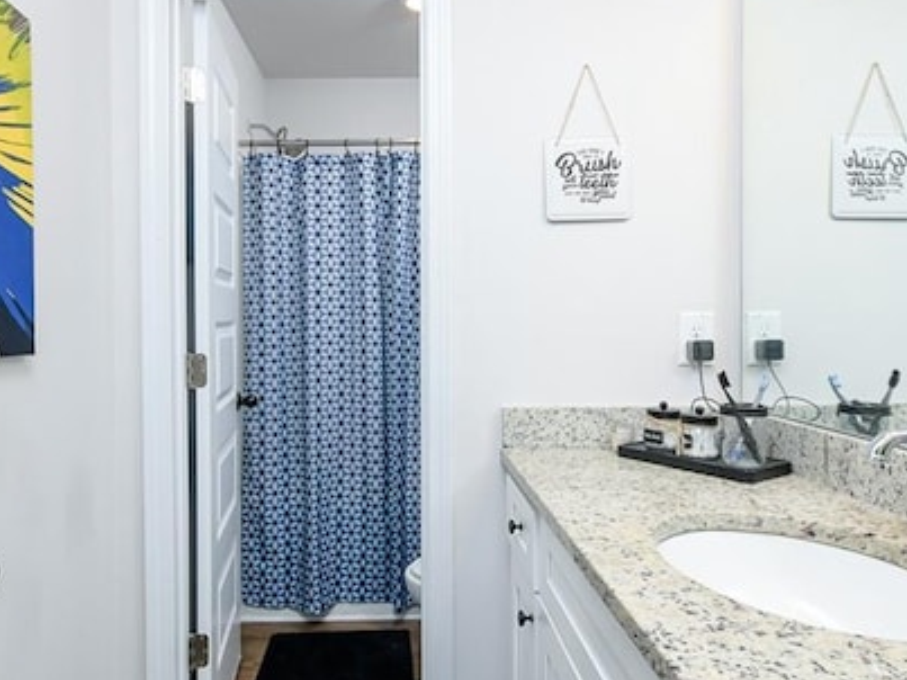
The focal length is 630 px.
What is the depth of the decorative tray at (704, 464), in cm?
127.7
